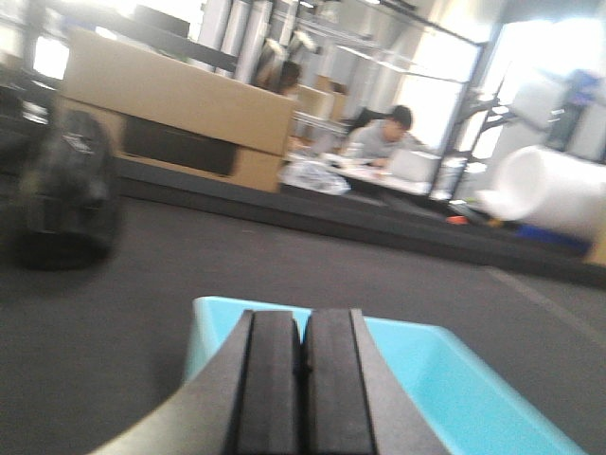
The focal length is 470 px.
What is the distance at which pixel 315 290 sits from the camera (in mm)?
845

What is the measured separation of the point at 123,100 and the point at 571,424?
94.6 cm

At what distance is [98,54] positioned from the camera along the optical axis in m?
0.915

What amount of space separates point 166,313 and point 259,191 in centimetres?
49.9

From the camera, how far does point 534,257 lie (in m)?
1.439

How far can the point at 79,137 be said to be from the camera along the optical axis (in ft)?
2.389

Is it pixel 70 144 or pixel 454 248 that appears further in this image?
pixel 454 248

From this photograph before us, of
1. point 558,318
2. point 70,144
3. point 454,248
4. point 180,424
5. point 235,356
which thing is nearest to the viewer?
point 180,424

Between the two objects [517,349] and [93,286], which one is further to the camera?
[517,349]

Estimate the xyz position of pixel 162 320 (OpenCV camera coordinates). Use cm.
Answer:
(-16.6, 14.8, 60.4)

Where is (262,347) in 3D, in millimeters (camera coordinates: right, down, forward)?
(-6, 29, 97)

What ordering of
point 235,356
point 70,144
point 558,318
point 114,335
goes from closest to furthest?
point 235,356 → point 114,335 → point 70,144 → point 558,318

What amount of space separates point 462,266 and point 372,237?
0.287 m

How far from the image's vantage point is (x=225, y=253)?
0.875m

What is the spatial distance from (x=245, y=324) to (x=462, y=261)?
1.361 meters

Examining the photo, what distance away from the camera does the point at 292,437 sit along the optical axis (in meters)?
0.076

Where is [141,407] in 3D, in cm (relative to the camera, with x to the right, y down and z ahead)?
(-14.5, 19.5, 45.6)

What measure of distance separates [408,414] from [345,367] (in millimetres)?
15

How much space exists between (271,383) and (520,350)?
3.050 feet

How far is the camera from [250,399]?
0.275ft

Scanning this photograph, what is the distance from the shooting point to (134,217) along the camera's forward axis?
0.902 meters

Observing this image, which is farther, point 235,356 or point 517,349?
point 517,349

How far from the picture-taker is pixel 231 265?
0.831 meters
